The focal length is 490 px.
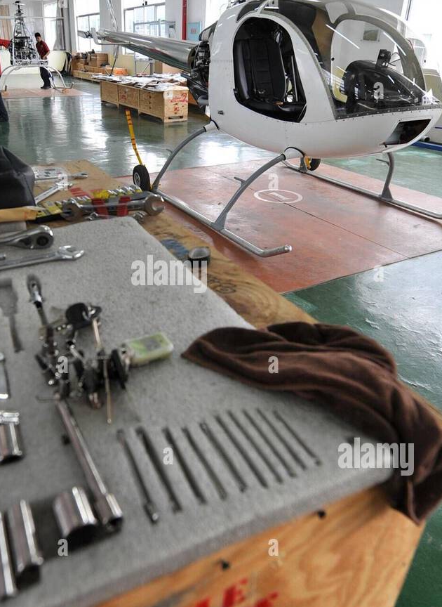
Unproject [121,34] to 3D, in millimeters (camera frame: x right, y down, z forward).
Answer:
(-1056, -2825, 5084)

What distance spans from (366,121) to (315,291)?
1.16 metres

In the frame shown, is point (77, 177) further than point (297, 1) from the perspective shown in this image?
No

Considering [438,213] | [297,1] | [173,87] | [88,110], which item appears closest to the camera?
[297,1]

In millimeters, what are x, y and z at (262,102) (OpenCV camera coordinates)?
(284, -1431, 3545)

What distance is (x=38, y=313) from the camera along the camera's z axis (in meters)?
1.22

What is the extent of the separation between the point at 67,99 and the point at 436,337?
39.0 feet

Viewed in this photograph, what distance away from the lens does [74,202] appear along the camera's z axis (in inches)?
72.8

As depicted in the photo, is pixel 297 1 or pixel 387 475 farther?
pixel 297 1

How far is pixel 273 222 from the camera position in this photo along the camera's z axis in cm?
443

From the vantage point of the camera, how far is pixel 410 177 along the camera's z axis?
6092mm

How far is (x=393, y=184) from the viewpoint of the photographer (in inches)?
227

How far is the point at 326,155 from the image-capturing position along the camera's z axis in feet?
11.7

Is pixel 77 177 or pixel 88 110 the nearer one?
pixel 77 177

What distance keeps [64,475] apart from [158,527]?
0.60 feet

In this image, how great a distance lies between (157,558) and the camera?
2.23ft

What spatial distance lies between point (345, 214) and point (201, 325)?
12.2 ft

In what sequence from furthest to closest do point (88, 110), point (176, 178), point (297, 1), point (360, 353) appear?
point (88, 110), point (176, 178), point (297, 1), point (360, 353)

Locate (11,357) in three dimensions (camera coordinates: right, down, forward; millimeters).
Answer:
(-476, 122, 1064)

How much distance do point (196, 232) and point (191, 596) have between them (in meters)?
3.40

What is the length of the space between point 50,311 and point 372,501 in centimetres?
85

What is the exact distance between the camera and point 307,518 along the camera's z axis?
33.4 inches

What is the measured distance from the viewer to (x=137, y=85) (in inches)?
367
